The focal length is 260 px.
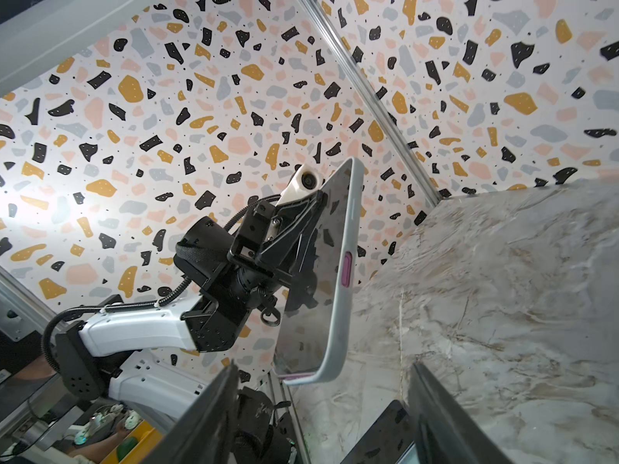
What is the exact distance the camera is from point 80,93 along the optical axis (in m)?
0.689

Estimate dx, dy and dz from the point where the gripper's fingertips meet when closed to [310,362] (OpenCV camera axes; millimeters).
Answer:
(-4, 14, 41)

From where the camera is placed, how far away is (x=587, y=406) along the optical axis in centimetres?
26.2

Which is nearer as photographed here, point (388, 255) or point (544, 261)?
point (544, 261)

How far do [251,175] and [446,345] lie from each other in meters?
0.634

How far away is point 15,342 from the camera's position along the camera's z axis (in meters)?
0.704

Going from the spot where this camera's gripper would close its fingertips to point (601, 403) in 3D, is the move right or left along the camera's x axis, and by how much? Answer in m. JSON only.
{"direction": "right", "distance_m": 0.301}

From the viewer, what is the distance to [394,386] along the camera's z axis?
0.449m

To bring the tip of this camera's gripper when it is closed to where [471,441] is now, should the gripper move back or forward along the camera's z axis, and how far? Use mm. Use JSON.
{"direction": "back", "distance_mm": 35}

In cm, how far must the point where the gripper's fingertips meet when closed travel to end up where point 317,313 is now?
5.7

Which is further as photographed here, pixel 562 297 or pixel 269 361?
pixel 269 361

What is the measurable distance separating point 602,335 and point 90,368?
69.0cm

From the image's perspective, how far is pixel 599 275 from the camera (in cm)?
34.6

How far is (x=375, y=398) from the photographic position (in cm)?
45.9

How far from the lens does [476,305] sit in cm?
45.2

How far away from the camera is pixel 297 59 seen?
802mm

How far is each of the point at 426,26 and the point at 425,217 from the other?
21.36 inches

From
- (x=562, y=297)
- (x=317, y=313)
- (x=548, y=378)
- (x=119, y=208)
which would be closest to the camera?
(x=317, y=313)

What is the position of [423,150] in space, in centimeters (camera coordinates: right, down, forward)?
(37.1, -24.5, 82.2)

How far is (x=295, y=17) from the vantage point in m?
0.792

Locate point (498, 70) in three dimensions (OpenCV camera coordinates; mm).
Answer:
(393, -314, 515)

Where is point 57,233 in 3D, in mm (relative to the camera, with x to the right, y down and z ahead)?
(-612, 3, 671)

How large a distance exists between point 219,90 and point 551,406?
915 millimetres

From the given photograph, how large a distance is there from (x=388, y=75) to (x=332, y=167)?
0.292 m

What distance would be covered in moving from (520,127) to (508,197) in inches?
6.14

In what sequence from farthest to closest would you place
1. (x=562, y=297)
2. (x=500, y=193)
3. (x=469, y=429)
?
(x=500, y=193) → (x=562, y=297) → (x=469, y=429)

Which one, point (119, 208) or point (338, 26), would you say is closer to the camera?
point (119, 208)
